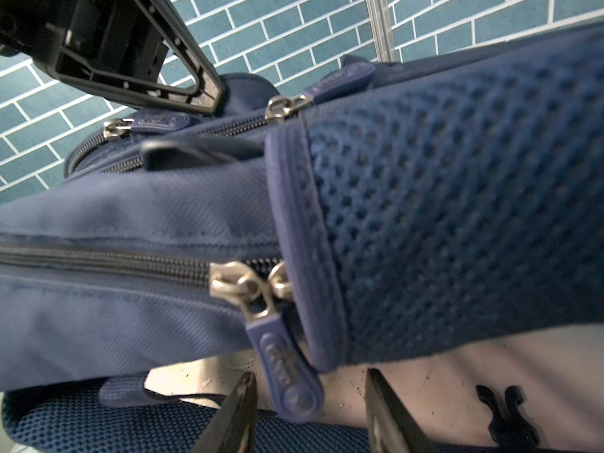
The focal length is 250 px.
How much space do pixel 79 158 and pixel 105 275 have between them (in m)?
0.10

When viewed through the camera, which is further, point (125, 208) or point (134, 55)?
point (134, 55)

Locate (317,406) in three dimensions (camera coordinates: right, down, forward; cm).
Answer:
(0.5, 4.9, 7.3)

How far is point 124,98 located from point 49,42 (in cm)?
3.0

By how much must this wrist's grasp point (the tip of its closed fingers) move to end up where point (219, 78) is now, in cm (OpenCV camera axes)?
(-4.2, -12.2, 3.8)

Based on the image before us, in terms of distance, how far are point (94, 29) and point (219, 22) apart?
0.58 metres

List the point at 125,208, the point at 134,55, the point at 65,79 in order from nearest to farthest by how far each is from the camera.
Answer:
the point at 125,208
the point at 65,79
the point at 134,55

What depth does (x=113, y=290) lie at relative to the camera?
0.276 feet

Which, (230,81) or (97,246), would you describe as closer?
(97,246)

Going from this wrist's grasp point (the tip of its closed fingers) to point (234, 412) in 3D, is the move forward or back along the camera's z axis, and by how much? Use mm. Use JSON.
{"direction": "back", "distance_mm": 21}

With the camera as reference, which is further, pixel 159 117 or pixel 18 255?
pixel 159 117

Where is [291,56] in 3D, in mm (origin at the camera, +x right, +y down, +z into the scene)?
(-25, -394, 648)

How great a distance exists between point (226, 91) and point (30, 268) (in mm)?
105

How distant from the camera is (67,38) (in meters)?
0.12

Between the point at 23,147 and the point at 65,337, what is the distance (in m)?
0.74

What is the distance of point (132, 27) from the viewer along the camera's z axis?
0.443ft

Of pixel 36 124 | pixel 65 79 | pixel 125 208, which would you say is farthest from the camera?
pixel 36 124

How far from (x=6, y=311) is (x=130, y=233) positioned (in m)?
0.06

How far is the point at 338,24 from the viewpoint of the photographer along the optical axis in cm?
65.0

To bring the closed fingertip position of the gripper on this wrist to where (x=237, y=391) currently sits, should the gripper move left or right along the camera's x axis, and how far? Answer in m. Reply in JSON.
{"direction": "left", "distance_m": 0.021}

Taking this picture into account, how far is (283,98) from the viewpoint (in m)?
0.11

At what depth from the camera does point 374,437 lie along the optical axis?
0.265 ft

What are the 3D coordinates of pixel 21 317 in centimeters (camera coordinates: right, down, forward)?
(-10.0, 3.0, 9.2)

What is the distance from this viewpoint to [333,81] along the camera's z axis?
0.11 meters

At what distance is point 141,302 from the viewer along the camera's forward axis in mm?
83

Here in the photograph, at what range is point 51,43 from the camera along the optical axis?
4.63 inches

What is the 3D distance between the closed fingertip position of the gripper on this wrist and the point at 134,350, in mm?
60
